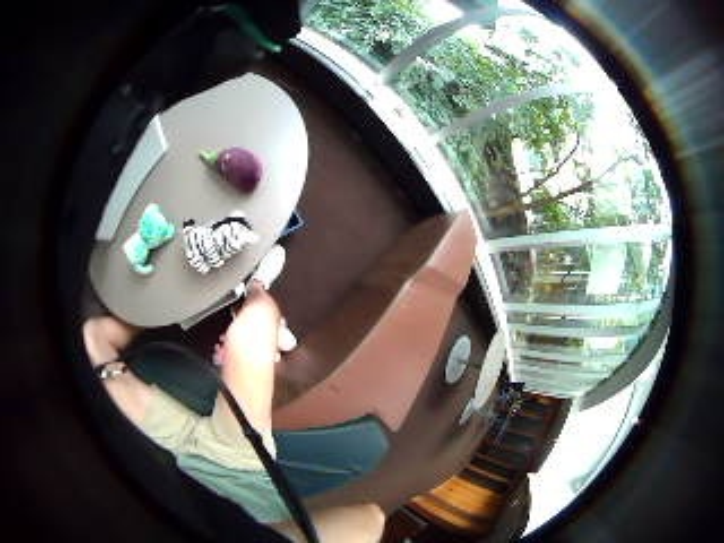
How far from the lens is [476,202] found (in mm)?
1391

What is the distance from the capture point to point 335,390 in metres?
0.502

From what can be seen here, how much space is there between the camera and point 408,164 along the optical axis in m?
1.084

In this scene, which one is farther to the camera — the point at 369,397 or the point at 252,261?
the point at 369,397

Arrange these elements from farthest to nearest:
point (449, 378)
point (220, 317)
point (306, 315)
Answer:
point (449, 378) > point (306, 315) > point (220, 317)

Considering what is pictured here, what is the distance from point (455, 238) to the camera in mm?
890

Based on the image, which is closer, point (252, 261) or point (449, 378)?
point (252, 261)

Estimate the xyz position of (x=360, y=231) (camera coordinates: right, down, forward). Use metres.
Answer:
(-0.040, -0.184, 1.045)

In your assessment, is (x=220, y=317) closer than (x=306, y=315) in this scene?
Yes

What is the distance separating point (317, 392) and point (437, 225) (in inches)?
41.93

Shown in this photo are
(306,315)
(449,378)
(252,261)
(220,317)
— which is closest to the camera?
(252,261)

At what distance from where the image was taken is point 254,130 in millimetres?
347

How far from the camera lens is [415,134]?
1.015 m

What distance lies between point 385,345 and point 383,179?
3.527 feet

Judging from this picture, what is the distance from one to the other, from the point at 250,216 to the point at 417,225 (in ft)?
3.711

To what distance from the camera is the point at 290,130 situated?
40.9cm

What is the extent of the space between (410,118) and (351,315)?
139.4 centimetres

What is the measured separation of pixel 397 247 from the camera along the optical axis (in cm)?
111.3

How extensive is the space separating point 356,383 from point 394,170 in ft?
4.427

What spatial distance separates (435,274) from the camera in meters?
0.784

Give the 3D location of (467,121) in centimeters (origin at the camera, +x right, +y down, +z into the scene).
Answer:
(74.8, -105.5, 90.9)

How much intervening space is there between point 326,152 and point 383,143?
421 millimetres

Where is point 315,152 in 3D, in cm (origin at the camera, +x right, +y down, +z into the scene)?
(-31.2, -65.9, 89.5)
